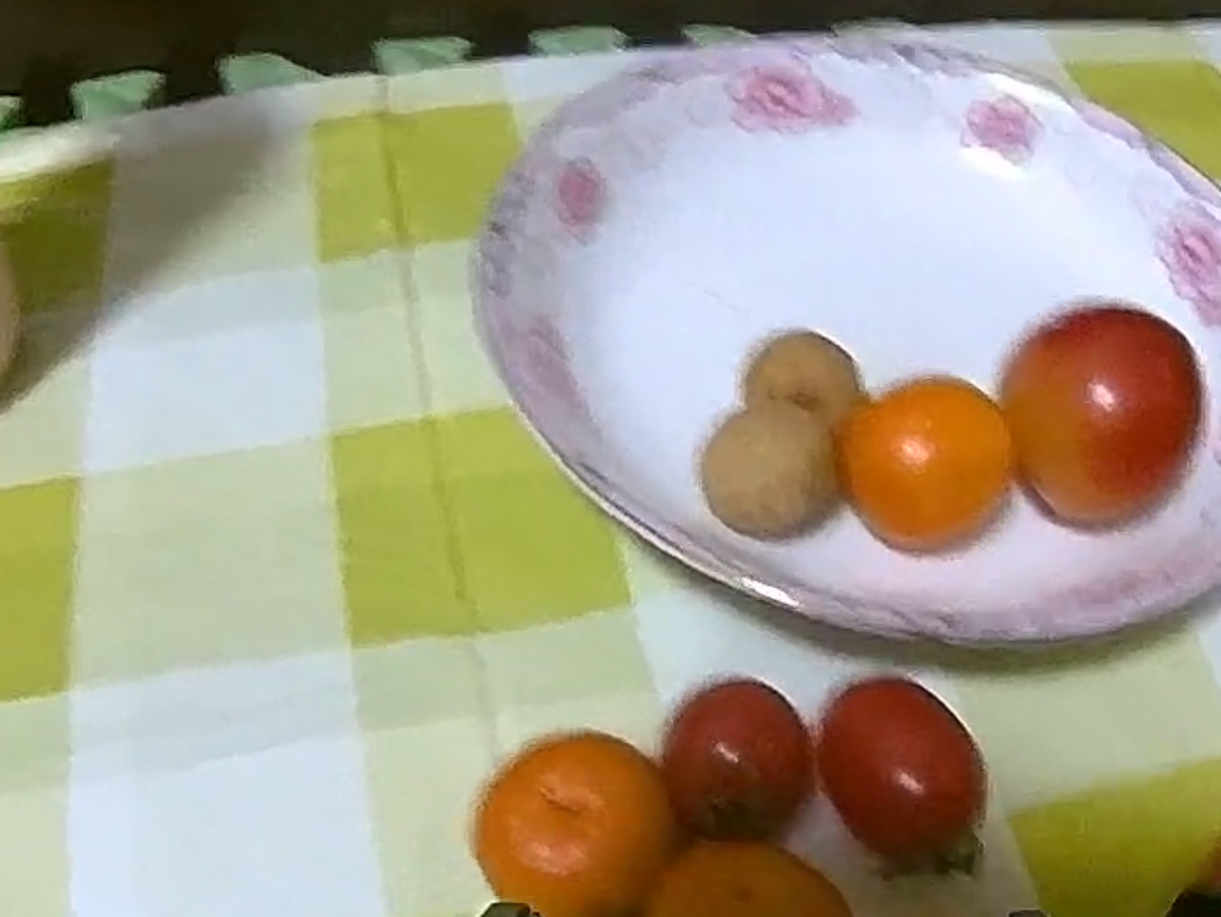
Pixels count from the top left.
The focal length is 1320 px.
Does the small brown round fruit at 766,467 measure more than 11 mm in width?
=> Yes.
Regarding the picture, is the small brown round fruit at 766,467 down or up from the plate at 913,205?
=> Down.
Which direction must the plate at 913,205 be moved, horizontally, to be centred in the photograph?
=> Left.
